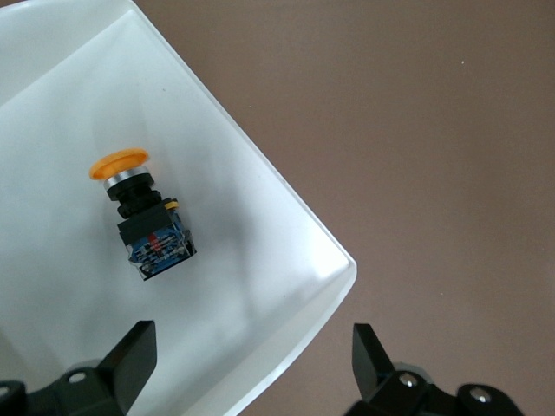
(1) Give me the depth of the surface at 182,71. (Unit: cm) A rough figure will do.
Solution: It's roughly 24 centimetres from the lens.
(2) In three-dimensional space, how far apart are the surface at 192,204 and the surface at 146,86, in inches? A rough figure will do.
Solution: Around 4 inches.
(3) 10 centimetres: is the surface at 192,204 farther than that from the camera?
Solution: Yes.
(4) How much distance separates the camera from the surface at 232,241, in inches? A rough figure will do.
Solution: 9 inches from the camera.
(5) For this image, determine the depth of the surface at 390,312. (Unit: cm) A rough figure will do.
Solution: That's 44 centimetres.
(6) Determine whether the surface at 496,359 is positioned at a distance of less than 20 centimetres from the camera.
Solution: No.
